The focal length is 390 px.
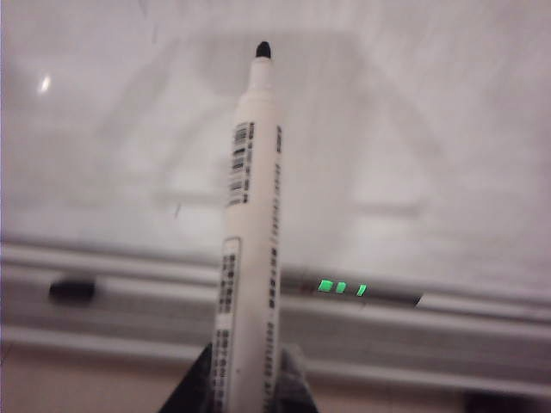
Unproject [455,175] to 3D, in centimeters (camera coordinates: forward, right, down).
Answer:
(24.1, 10.7, -1.8)

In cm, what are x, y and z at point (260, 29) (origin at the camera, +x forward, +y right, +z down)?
(18.3, -0.9, -8.2)

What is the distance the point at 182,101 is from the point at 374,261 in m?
0.195

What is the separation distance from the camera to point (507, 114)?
207 millimetres

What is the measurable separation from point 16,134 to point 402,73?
0.229 metres

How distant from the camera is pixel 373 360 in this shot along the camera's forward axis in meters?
0.327

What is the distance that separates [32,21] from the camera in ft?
0.615

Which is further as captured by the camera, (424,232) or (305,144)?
(424,232)

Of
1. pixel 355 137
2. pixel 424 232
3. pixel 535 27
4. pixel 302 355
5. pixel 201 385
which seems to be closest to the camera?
pixel 201 385

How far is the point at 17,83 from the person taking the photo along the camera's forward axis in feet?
0.703

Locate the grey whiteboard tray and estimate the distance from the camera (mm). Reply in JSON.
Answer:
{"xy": [448, 335], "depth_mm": 351}

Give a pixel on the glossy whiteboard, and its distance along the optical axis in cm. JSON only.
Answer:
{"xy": [413, 129], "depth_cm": 21.8}

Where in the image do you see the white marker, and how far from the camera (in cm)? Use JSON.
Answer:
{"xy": [250, 224], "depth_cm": 9.3}

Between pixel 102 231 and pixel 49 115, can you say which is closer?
pixel 49 115

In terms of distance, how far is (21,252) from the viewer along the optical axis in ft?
1.117

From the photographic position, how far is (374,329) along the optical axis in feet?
1.138

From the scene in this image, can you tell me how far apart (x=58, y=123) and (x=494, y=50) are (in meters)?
0.238

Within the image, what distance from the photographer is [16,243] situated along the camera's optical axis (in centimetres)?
33.5

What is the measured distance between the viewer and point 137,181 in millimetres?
267

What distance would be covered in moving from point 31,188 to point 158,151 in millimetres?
109
